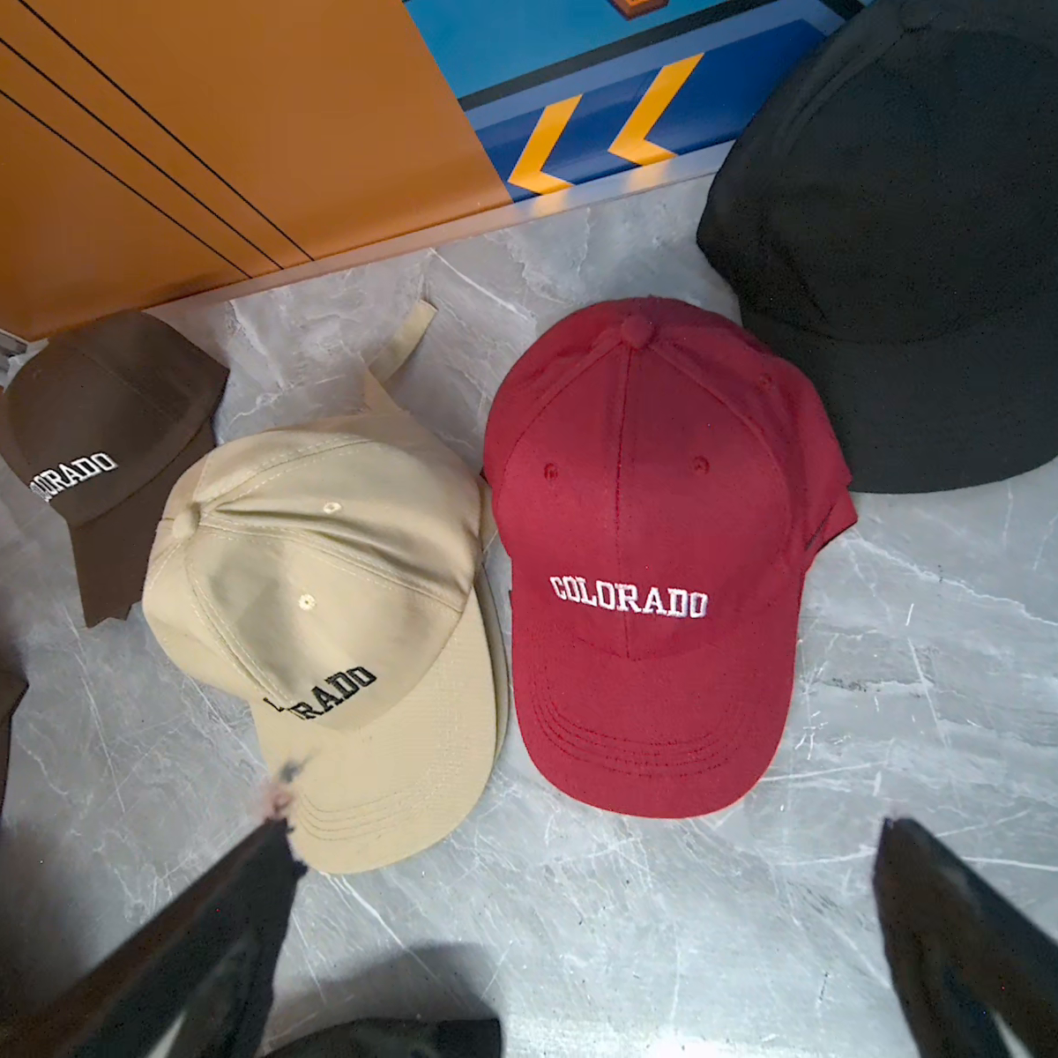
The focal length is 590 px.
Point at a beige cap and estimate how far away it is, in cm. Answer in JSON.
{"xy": [312, 597], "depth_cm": 32.3}
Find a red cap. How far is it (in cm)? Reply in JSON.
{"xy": [665, 465], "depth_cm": 26.0}
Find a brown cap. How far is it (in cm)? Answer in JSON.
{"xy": [106, 409], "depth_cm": 45.0}
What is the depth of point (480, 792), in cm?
35.4
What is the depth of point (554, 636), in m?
0.33
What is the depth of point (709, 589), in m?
0.28
